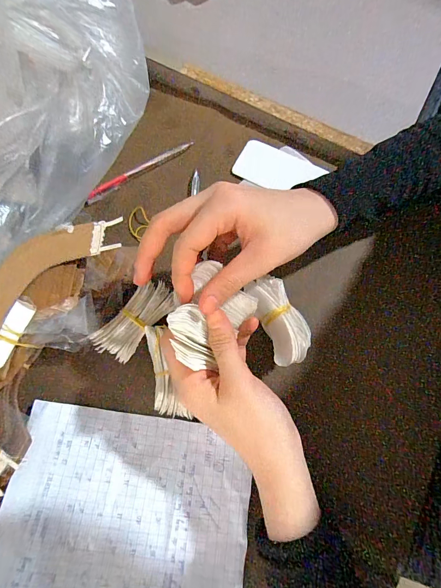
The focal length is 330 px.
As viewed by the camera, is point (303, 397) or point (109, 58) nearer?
point (109, 58)

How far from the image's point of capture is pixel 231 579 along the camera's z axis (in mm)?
255

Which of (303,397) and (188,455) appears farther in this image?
(303,397)

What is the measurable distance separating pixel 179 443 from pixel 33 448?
12.5cm

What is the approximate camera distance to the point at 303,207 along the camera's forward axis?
0.242m

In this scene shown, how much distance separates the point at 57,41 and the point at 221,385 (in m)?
0.292

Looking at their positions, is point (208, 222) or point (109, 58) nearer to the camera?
point (208, 222)

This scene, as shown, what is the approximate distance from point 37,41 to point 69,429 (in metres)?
0.312

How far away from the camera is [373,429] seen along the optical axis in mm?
357

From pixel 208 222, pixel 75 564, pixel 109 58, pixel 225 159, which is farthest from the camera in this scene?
pixel 225 159

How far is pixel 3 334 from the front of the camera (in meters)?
0.250

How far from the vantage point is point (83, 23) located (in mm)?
272

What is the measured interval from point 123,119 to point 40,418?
278 mm

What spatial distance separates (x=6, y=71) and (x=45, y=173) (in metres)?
0.073

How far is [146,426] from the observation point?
0.295 metres

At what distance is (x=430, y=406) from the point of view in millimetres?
349

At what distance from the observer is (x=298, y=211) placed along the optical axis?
23.9 cm

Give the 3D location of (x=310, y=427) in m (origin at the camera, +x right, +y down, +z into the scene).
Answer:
(0.102, 0.153, 0.373)

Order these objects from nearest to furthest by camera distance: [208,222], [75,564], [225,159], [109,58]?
[208,222], [75,564], [109,58], [225,159]

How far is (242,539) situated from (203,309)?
0.639 feet

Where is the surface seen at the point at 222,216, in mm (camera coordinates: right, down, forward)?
(2, -51, 214)

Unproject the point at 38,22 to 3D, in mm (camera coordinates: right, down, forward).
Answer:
(-137, -205, 247)

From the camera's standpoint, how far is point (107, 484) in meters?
0.277
